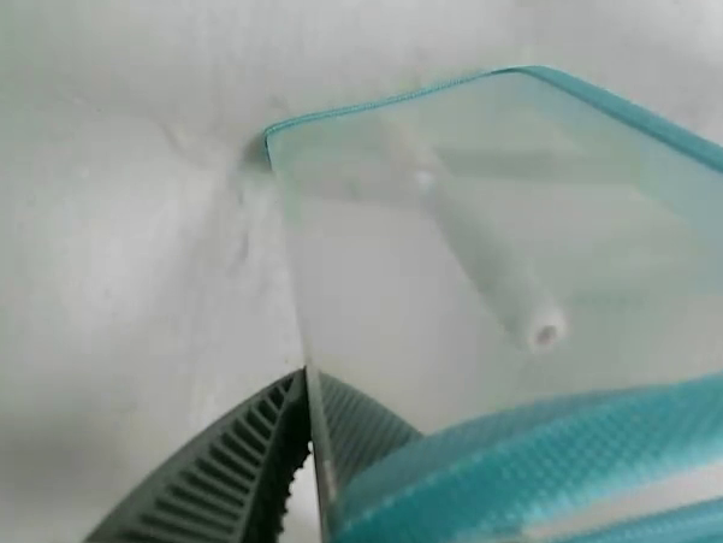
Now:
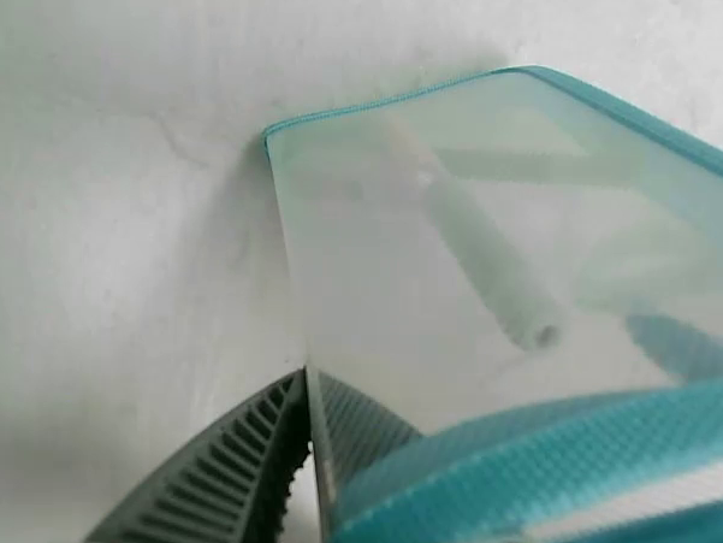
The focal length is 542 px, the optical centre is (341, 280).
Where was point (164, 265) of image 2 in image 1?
[164, 265]
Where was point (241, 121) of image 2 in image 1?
[241, 120]
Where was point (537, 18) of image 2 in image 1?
[537, 18]
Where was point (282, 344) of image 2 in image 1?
[282, 345]
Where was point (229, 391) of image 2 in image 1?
[228, 392]
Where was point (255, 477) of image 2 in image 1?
on the gripper
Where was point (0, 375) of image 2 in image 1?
[0, 374]
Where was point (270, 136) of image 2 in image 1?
[270, 136]
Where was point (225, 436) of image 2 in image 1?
on the gripper
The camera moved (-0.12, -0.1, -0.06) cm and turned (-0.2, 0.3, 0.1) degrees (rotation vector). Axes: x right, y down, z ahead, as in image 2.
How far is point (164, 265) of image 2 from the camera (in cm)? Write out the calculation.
In image 1: (164, 265)
Lens distortion: small
Without the rotation = (164, 265) rotated by (0.2, -0.3, -0.1) degrees = (161, 263)
Disparity in x = 161 - 164 = -3 px, too small to triangulate
Depth by eye ≈ 25.7 cm
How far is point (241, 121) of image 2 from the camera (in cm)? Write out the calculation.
In image 1: (241, 120)
Lens distortion: small
Without the rotation = (241, 120) rotated by (0.2, -0.3, -0.1) degrees = (238, 118)
Disparity in x = 238 - 241 = -3 px, too small to triangulate
Depth by eye ≈ 24.2 cm
